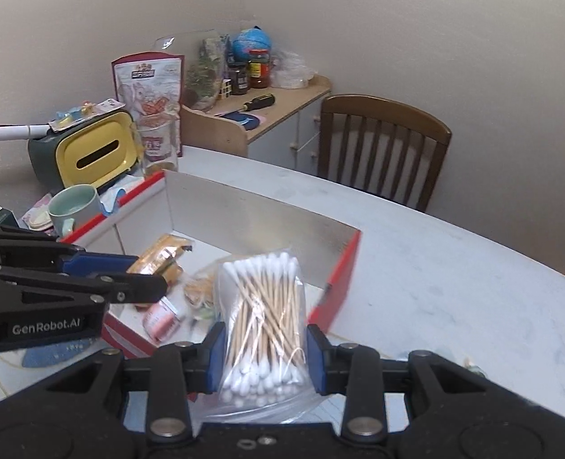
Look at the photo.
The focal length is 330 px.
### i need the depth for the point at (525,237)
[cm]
106.6

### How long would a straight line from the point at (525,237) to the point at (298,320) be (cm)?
132.9

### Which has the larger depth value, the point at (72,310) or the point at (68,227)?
point at (68,227)

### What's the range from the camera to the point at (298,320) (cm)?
14.1

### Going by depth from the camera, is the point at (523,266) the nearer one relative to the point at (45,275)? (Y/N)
N

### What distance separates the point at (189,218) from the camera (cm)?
46.6

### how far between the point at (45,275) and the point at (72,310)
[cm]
3.0

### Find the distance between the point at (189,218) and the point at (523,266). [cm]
55.2

